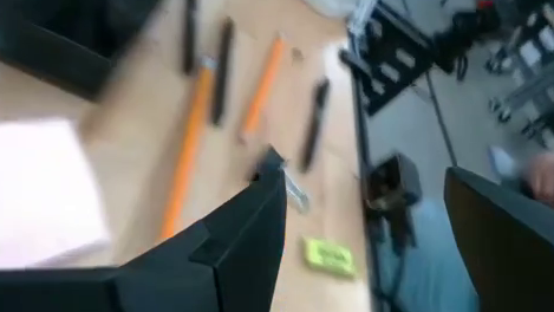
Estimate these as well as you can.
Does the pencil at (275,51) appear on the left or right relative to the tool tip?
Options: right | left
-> left
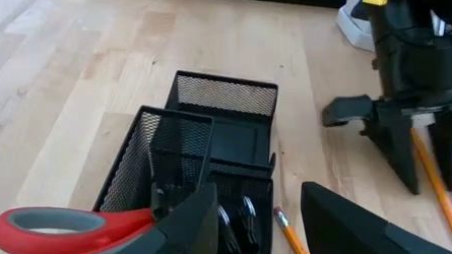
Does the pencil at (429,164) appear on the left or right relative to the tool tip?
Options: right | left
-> right
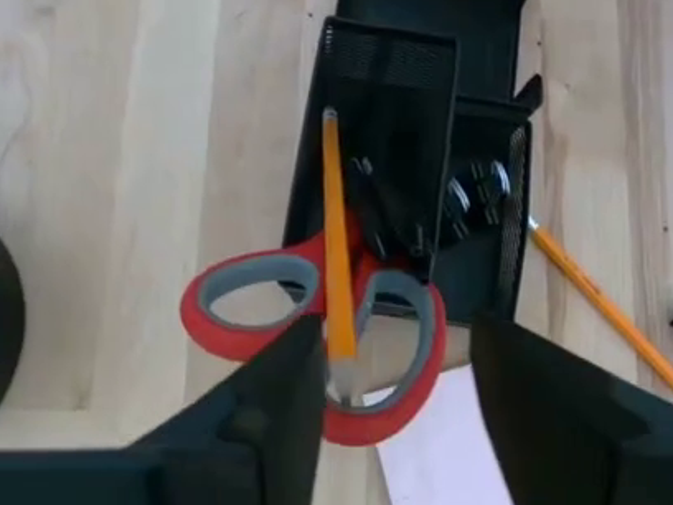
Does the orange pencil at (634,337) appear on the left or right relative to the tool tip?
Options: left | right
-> right
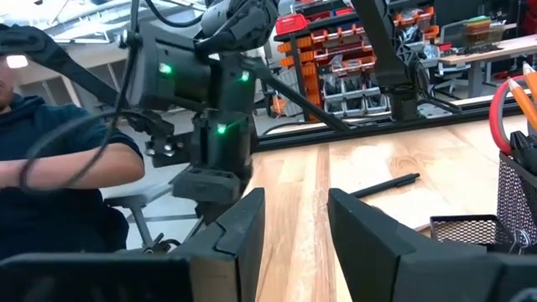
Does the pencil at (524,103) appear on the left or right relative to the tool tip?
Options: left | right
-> right
